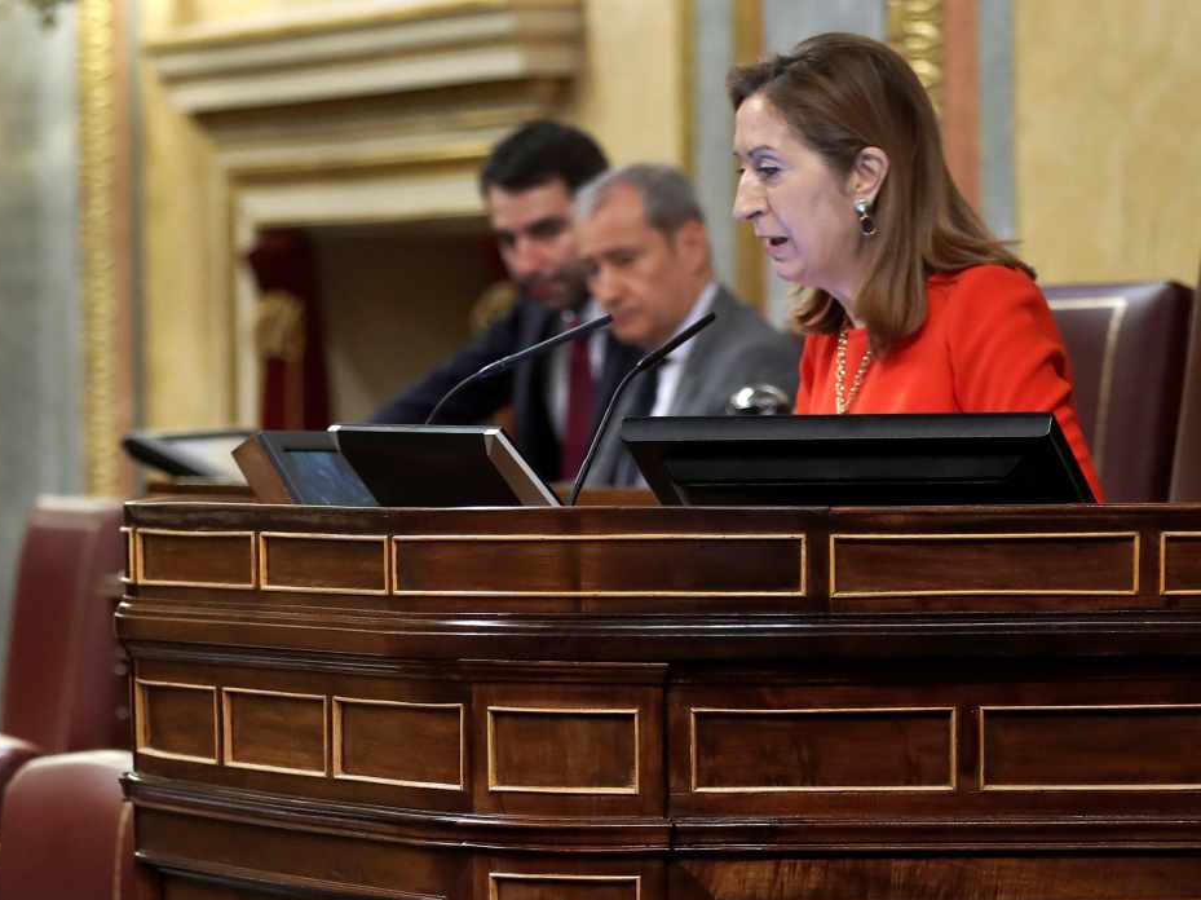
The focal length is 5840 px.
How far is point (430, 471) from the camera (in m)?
5.21
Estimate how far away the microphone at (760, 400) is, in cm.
718.7
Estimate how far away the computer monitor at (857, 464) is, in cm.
485.9
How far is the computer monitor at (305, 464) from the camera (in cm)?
559.8
